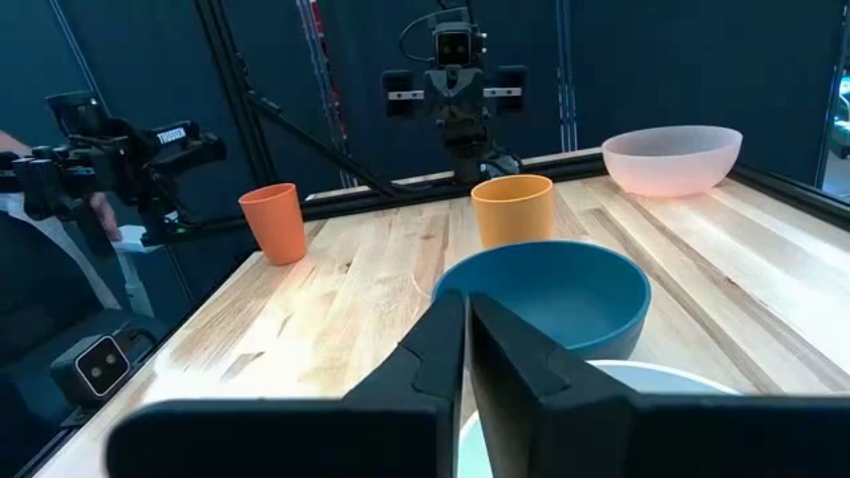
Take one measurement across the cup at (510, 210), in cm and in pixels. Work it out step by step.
Physical size ≈ 7.3 cm
Edge pixels: (477, 215), (553, 204)
Size in pixels = √((553 - 477)² + (215 - 204)²) = 77 px
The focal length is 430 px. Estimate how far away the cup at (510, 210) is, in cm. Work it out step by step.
Depth = focal length · physical size / size in pixels = 430 · 7.3 / 77 = 40.8 cm
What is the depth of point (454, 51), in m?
0.56
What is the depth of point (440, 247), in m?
0.58
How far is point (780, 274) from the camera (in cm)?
38.5
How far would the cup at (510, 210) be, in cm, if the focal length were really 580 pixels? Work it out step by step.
Depth = focal length · physical size / size in pixels = 580 · 7.3 / 77 = 55.0 cm
